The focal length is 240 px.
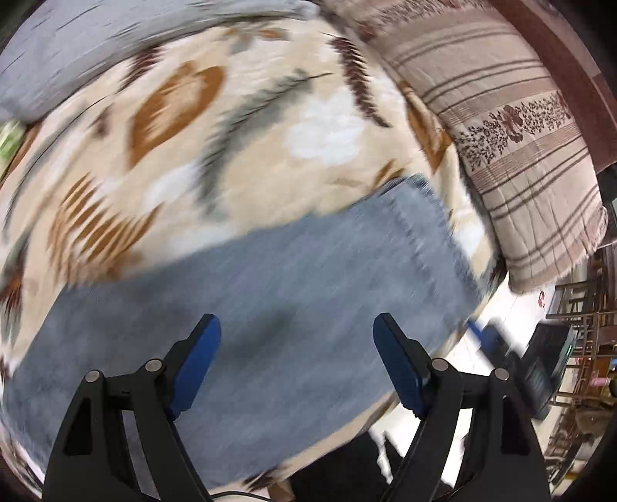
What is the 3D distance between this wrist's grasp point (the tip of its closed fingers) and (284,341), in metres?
0.05

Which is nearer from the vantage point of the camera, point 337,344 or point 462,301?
point 337,344

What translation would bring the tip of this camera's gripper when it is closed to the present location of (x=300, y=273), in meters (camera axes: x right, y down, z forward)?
(0.003, -0.019, 0.051)

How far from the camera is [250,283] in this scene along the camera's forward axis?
0.557 feet

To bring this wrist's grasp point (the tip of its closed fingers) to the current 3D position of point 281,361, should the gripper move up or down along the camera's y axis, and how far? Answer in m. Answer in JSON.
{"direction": "down", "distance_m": 0.043}

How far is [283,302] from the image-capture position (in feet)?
0.56

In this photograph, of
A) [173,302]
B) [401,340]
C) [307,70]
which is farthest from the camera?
[307,70]

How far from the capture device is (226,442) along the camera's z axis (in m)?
0.14

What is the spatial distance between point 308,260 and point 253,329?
0.07 metres

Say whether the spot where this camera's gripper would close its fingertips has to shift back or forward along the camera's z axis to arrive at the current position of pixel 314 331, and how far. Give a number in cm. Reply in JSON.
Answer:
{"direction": "forward", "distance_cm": 4.1}

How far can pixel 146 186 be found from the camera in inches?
7.55

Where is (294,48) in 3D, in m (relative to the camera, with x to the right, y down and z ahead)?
(-0.005, -0.309, 0.262)

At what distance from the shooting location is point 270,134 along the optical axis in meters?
0.23

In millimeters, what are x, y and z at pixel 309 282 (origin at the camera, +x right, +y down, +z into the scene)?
(10, 22, 182)

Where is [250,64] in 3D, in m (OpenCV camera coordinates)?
(-0.063, -0.256, 0.243)

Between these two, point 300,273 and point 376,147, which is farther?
point 376,147

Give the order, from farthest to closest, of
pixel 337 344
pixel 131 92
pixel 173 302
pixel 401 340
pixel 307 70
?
1. pixel 307 70
2. pixel 131 92
3. pixel 337 344
4. pixel 173 302
5. pixel 401 340

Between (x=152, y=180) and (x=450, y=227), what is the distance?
1.059 feet

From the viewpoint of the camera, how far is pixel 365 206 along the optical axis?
20.9 centimetres

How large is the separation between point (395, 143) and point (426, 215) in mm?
101

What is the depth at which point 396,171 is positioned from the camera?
24.3 centimetres

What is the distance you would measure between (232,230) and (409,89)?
1.060 feet

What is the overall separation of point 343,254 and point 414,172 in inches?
5.84

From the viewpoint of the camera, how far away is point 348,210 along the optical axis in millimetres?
207

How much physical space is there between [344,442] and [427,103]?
0.45m

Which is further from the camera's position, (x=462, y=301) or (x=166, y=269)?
(x=462, y=301)

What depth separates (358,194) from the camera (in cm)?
23.1
